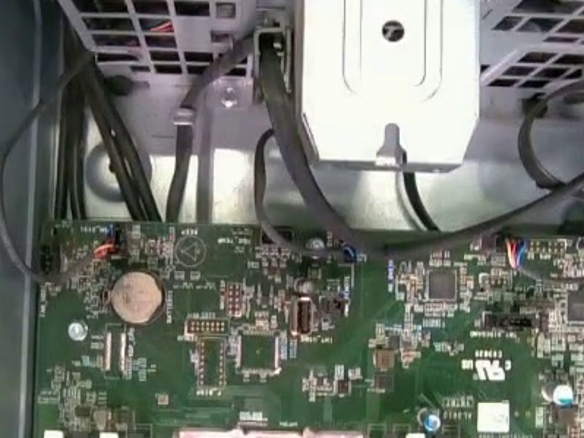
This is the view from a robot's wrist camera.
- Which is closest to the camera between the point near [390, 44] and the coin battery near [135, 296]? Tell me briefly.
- The nearer one is the point near [390, 44].
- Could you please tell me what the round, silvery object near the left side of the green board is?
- A coin battery
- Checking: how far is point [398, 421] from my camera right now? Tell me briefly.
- About 9.2 in from the camera.
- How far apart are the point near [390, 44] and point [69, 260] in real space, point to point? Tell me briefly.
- The distance is about 5.7 in.
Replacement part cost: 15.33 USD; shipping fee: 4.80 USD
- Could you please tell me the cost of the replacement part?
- The replacement part costs 15.33 USD.
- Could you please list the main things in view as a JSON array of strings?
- ["green circuit board", "coin battery", "black cables", "silver metal bracket", "perforated metal panels", "square black chips", "screws"]
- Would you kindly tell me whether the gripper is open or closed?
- No gripper is visible
